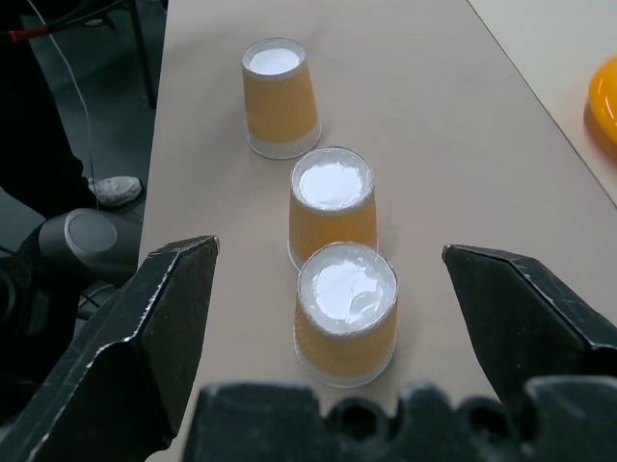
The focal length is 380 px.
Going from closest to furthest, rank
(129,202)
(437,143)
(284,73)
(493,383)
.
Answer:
(493,383)
(284,73)
(437,143)
(129,202)

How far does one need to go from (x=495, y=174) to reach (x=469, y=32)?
0.247 m

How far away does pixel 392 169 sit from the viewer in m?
0.352

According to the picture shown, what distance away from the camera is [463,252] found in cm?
9.3

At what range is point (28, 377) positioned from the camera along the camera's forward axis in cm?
34.3

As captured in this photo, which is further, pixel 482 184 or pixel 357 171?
pixel 482 184

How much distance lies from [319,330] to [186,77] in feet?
1.219

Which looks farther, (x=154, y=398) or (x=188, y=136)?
(x=188, y=136)

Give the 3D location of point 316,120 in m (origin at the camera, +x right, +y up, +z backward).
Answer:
(0.013, 0.102, -0.354)

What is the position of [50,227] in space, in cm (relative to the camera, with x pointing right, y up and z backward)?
(-30.0, 0.2, -44.7)

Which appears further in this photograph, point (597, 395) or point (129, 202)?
point (129, 202)

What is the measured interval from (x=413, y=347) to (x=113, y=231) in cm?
39.4

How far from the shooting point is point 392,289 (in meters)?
0.199

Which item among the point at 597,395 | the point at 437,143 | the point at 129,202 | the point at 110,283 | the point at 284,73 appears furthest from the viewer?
the point at 129,202

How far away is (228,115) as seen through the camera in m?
0.405

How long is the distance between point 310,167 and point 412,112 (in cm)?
19.9

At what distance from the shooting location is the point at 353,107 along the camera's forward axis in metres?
0.402

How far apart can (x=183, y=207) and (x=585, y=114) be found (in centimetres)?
40.2

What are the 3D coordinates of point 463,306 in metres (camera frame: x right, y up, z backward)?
(0.039, -0.019, -0.093)

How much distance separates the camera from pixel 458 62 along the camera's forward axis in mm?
441

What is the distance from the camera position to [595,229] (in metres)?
0.305

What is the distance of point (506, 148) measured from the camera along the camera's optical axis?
35.8 centimetres

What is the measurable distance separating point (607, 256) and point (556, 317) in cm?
29.9
